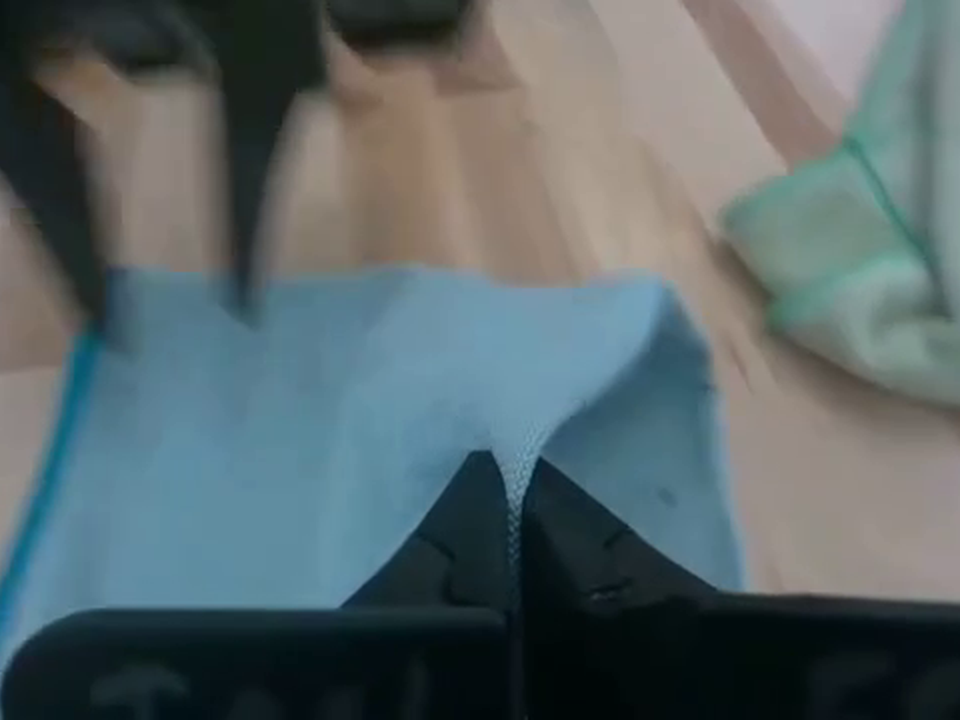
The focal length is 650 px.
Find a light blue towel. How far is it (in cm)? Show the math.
Position in the image: (263, 443)
Endpoints: (33, 500), (711, 382)
Apparent span = √((711 - 33)² + (500 - 382)²) = 688 px
Actual span ≈ 20.9 cm
Depth = focal length · actual span / apparent span = 650 · 20.9 / 688 = 19.7 cm
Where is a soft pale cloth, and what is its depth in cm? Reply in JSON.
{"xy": [899, 243], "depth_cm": 21.4}
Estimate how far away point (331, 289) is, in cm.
22.8
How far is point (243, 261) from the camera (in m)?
0.164
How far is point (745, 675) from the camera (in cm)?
3.7
